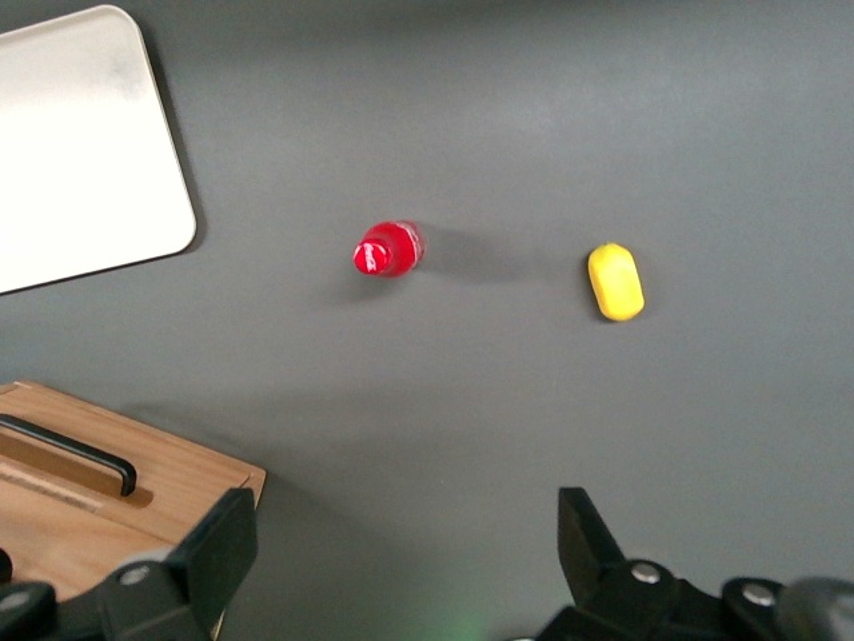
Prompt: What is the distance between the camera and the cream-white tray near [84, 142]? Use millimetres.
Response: It's about 581 millimetres away.

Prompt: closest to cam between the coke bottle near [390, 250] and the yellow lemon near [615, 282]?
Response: The coke bottle is nearer.

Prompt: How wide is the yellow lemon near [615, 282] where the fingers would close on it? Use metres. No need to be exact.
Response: Roughly 0.04 metres.

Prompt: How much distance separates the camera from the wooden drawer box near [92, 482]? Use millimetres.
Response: It's roughly 511 millimetres from the lens.

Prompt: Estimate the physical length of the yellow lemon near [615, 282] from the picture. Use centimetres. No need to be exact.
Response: That's around 8 centimetres.

